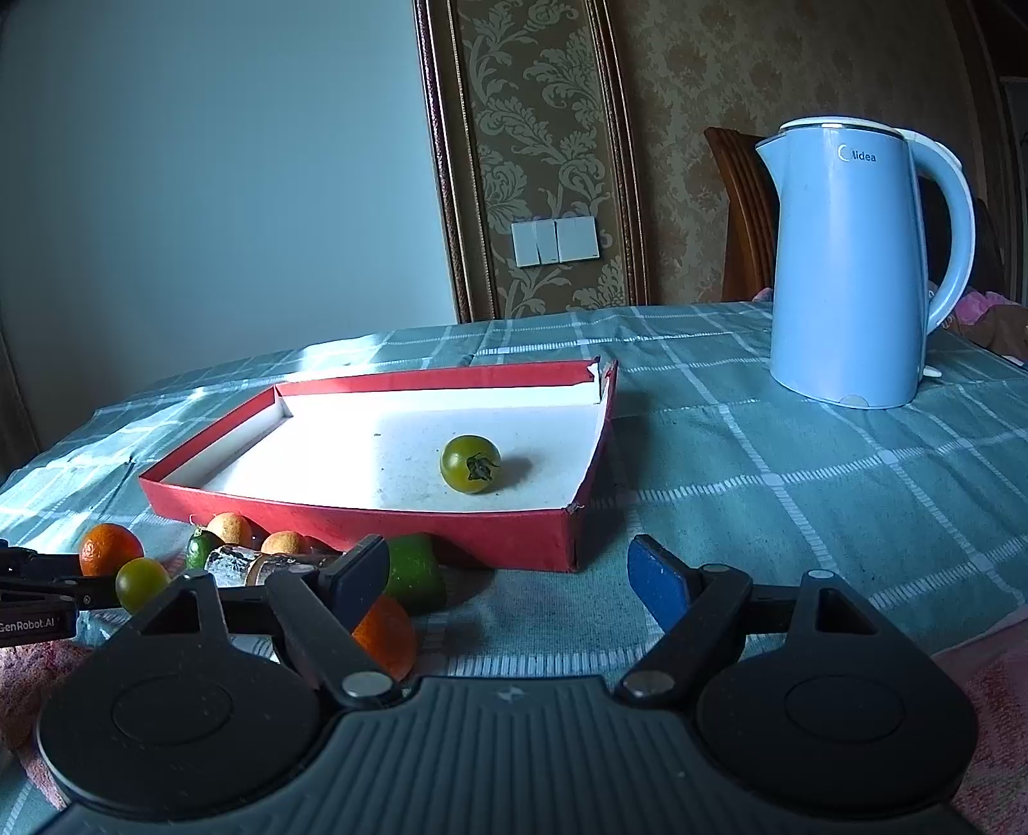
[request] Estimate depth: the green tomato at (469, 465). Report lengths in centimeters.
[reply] Approx. 26.2 centimeters.
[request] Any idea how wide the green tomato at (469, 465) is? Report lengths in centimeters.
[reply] Approx. 3.4 centimeters.
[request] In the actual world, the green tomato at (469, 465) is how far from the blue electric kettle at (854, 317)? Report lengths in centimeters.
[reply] Approx. 30.7 centimeters.
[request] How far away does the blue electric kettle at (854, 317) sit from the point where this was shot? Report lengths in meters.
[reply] Approx. 0.292 meters.
